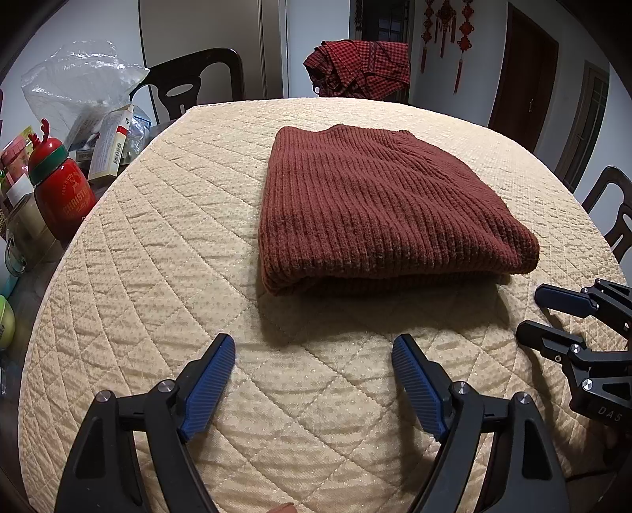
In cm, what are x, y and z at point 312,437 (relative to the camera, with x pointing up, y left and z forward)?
(-7.3, 0.0, 8.9)

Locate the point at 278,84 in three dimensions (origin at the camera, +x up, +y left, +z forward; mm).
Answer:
(774, 139, 782)

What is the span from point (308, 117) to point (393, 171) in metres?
0.277

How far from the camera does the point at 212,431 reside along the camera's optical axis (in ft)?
0.287

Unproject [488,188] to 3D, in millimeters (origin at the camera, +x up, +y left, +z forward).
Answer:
(67, -144, 151)

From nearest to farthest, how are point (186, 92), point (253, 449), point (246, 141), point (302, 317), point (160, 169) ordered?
point (253, 449) → point (302, 317) → point (160, 169) → point (246, 141) → point (186, 92)

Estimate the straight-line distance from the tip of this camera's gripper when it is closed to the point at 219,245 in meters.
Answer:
0.089

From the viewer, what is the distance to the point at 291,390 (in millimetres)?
103

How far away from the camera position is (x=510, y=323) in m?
0.120

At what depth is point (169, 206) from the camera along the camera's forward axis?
0.191 meters

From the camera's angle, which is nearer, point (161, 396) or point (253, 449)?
point (161, 396)

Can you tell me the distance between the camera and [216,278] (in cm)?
14.3

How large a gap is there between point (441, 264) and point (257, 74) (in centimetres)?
104.6

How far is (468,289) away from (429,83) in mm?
3221

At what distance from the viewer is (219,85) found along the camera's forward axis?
21.61 inches

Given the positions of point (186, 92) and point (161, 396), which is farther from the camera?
point (186, 92)

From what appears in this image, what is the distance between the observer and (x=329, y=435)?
90mm

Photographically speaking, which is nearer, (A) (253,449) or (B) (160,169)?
(A) (253,449)

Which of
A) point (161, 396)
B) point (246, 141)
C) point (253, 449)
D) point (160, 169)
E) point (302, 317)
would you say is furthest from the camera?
point (246, 141)

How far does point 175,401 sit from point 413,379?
0.091 metres

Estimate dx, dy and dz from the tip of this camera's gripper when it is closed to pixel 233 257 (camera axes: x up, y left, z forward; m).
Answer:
(0.044, 0.051, 0.023)

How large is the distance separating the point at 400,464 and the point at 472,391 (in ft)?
0.161

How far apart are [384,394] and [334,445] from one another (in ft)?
0.111

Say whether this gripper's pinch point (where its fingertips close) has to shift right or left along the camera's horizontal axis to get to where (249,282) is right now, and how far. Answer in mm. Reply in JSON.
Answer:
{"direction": "left", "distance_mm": 37}

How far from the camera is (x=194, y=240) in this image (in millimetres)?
166

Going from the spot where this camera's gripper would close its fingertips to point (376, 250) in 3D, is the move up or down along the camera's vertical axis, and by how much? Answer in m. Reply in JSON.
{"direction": "up", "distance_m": 0.044}

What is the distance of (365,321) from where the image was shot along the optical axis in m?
0.126
